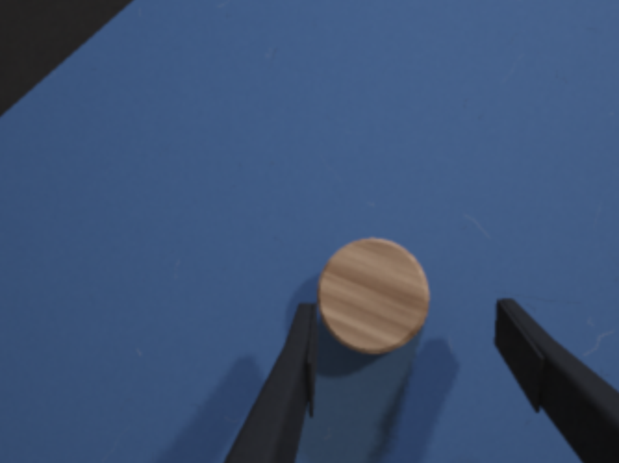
Which of the cylinder and pixel (165,184) has the smaller distance to the fingertips?

The cylinder

